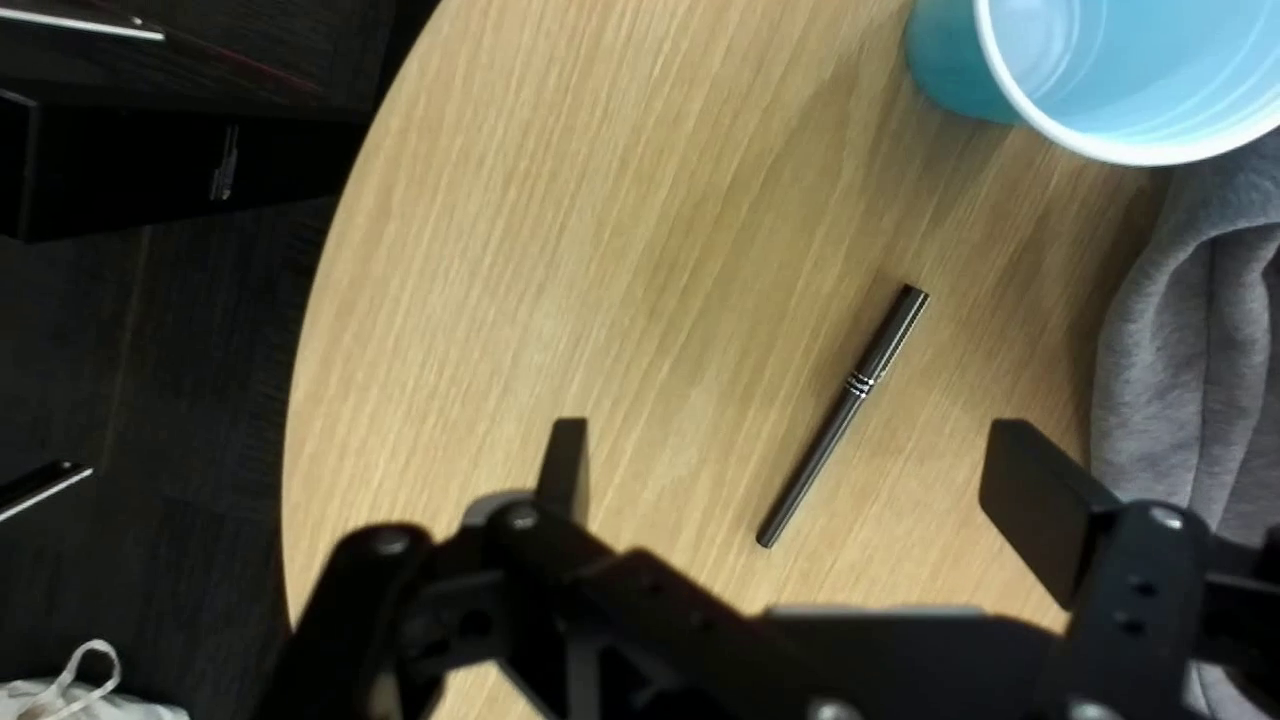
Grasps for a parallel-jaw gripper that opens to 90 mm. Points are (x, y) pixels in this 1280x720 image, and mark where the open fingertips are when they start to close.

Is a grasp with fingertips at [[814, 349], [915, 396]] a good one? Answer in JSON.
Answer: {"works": true}

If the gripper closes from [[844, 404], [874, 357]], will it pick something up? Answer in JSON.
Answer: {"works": false, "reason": "too_narrow"}

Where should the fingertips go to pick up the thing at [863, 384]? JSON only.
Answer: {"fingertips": [[819, 394], [867, 416]]}

